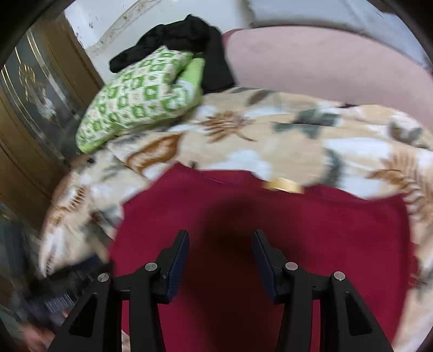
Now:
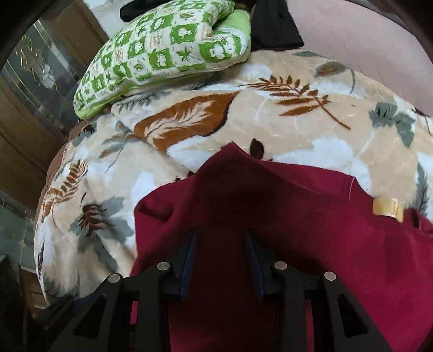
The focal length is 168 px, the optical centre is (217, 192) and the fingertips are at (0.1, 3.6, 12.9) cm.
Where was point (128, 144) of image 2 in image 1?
[120, 171]
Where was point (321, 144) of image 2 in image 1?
[235, 156]
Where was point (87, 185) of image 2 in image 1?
[92, 200]
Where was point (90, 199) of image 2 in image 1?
[95, 208]
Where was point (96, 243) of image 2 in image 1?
[100, 235]
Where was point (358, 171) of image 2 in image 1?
[260, 167]
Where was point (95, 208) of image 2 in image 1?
[99, 212]
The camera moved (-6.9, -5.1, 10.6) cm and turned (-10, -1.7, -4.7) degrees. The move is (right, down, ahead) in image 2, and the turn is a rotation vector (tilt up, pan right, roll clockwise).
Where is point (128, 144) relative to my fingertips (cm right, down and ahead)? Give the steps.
Match in image 1: (120, 171)
Lens distortion: too large to triangulate
Estimated depth ≈ 23.6 cm
Right of the camera ≈ -14.6 cm
Down from the camera ≈ -7.7 cm
From the fingertips = (right, down, depth) − fingertips = (-14.6, -7.7, 23.6) − (0.1, 3.6, 12.9) = (-14.7, -11.3, 10.7) cm
If I closed now, would that point be between the fingertips? no
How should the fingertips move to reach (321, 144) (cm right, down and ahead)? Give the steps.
Match in image 1: (235, 156)
Lens distortion: too large to triangulate
Estimated depth ≈ 14.7 cm
Right of the camera ≈ 11.0 cm
Down from the camera ≈ -5.1 cm
From the fingertips = (right, down, depth) − fingertips = (11.0, -5.1, 14.7) − (0.1, 3.6, 12.9) = (10.9, -8.7, 1.8) cm
If I closed now, would that point be between the fingertips? no
